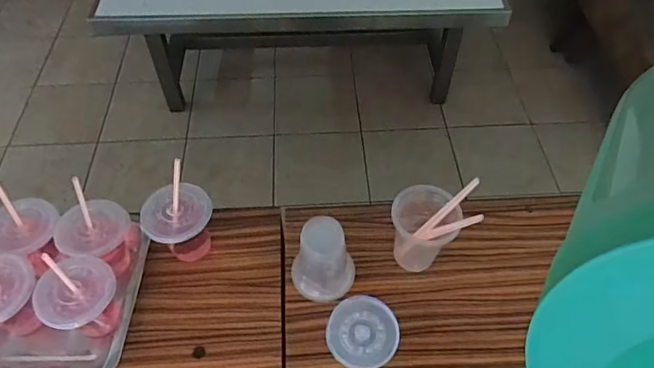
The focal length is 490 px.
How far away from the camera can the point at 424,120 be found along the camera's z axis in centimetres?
168.8

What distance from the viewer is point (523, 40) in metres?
1.98

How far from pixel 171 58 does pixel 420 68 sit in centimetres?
89.1

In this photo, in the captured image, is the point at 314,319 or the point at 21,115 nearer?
the point at 314,319

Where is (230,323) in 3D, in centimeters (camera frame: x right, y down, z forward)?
(-13.2, 19.1, 67.3)

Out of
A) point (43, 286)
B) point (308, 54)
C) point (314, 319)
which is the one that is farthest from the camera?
point (308, 54)

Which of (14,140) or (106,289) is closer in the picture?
(106,289)

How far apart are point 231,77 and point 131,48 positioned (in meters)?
0.41

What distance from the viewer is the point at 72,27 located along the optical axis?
1.95 m

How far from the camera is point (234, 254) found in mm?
731

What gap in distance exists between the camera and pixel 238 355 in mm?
648

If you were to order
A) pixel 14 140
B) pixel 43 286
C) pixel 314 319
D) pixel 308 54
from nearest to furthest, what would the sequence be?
pixel 43 286
pixel 314 319
pixel 14 140
pixel 308 54

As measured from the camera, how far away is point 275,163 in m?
1.60

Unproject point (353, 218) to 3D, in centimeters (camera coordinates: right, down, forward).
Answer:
(4.2, 5.5, 78.5)

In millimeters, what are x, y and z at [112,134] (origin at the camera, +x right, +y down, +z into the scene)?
(-733, -169, 1680)

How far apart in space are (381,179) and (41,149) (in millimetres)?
1135

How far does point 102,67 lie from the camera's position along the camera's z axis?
6.095ft

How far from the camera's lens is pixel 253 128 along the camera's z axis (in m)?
1.69

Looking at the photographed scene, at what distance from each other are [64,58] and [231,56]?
642mm

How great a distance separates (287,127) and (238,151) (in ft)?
0.65

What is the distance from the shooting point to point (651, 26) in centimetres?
150.3

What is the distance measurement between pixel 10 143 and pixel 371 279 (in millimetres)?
1493

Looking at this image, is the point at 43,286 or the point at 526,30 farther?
the point at 526,30
